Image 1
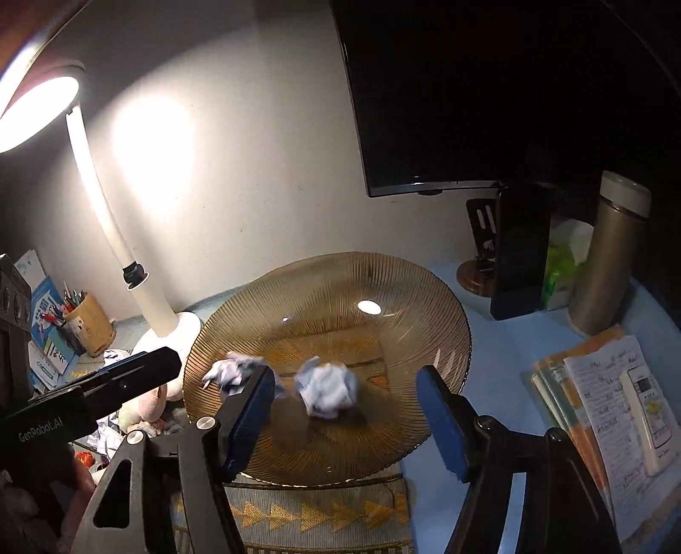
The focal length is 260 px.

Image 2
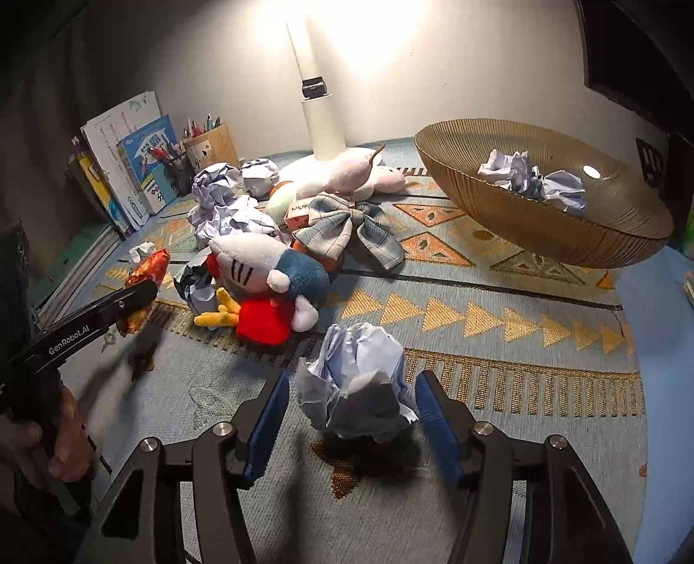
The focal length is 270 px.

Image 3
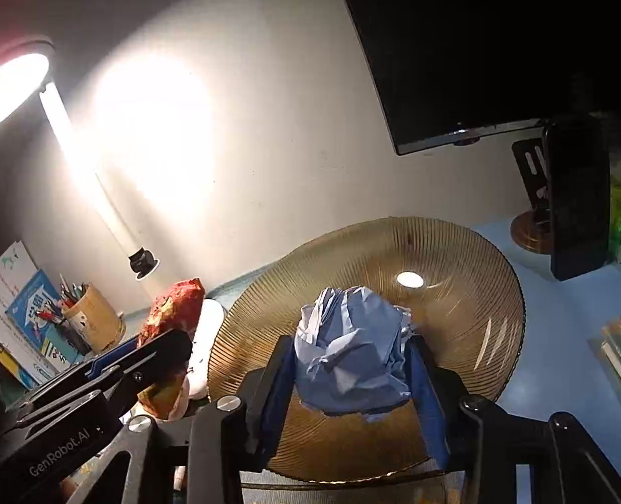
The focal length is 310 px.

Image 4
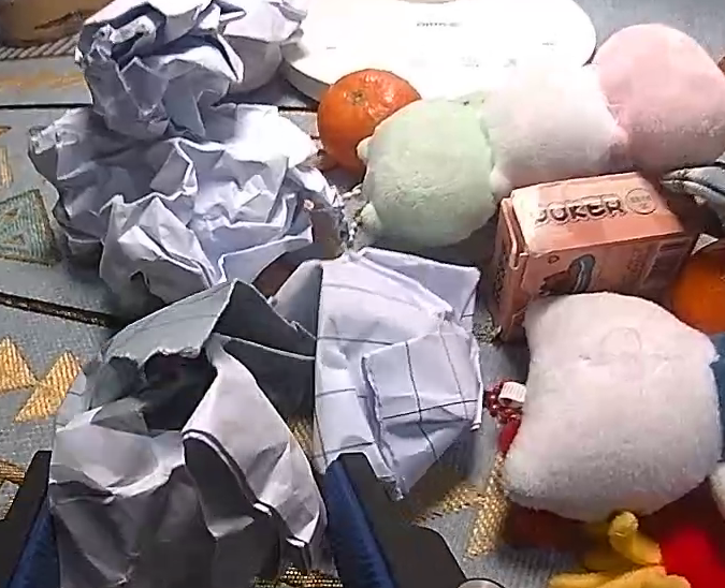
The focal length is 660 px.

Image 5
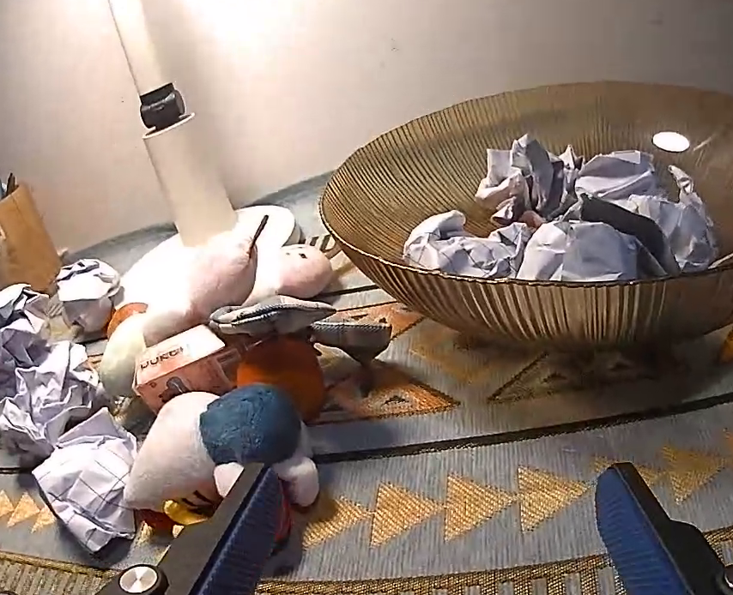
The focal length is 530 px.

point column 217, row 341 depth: 237 millimetres
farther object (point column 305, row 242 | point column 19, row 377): Point column 305, row 242
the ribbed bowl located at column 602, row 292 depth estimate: 141 millimetres
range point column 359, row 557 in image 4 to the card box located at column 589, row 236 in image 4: 100 millimetres
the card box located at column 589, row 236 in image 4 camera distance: 159 millimetres
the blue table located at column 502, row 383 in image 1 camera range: 226 millimetres
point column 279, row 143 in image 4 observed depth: 193 millimetres
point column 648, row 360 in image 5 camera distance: 205 millimetres
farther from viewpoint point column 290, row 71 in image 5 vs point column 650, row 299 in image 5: Point column 290, row 71 in image 5
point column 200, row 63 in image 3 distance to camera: 302 millimetres
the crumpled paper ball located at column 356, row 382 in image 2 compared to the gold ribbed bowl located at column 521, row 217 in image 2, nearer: The crumpled paper ball
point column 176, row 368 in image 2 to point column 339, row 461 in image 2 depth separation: 56 millimetres
